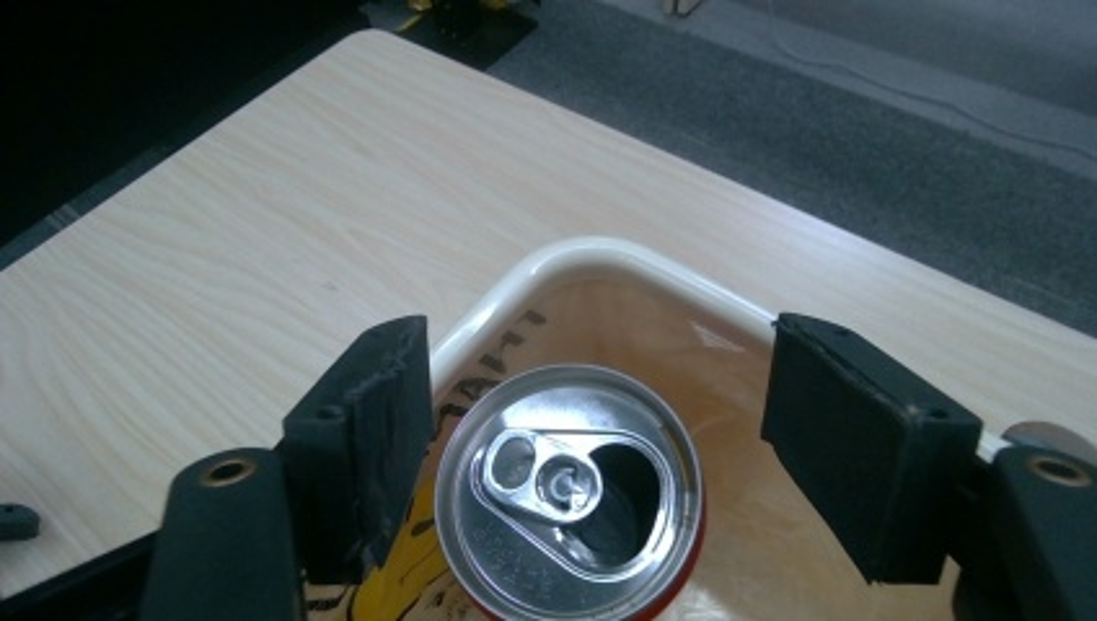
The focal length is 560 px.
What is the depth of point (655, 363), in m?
0.168
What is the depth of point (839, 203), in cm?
116.6
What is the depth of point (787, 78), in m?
1.371
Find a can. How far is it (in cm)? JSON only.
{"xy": [570, 495], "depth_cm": 9.1}
